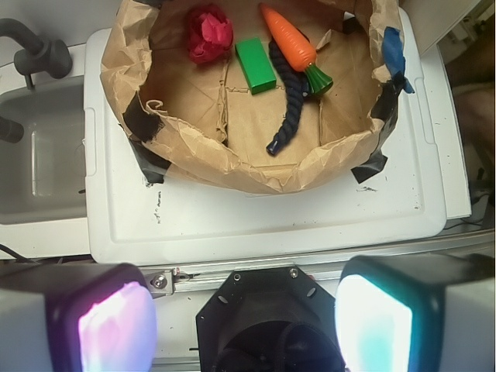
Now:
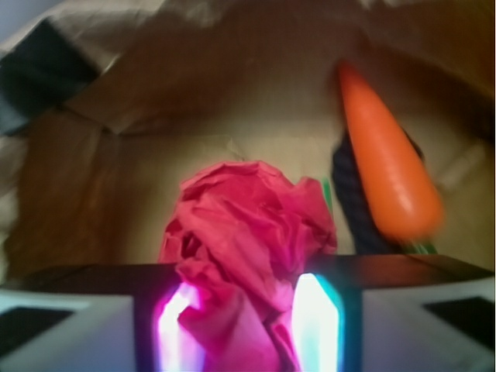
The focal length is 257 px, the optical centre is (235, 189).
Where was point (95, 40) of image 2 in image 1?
out of view
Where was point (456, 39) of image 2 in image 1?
out of view
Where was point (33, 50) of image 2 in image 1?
out of view
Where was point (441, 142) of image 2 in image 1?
[318, 36]
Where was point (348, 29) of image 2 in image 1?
out of view
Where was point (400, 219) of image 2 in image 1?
[297, 59]
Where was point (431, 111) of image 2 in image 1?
[312, 22]
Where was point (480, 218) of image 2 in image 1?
[340, 67]
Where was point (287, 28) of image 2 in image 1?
out of view
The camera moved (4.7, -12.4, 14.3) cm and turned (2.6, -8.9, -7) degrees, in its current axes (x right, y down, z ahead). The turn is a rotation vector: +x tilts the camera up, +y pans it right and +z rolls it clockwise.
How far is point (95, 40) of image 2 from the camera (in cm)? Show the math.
Same point in image 1: out of view, so can't triangulate
Depth ≈ 7.0 cm
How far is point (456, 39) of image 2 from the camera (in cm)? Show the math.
Same point in image 1: out of view, so can't triangulate
Depth ≈ 9.0 cm
